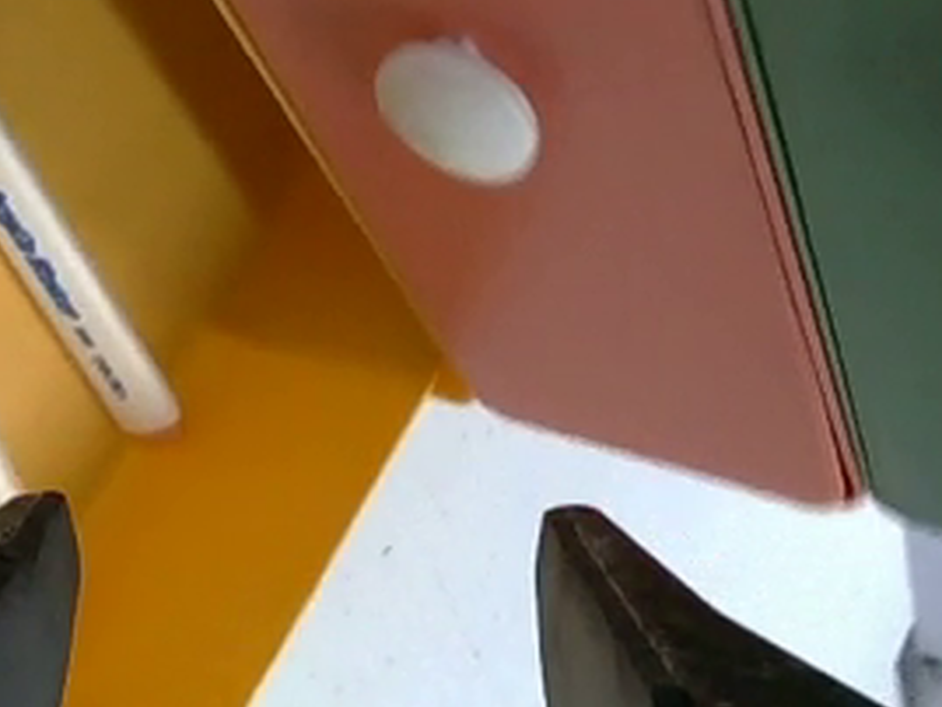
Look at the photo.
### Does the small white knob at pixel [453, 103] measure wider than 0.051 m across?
no

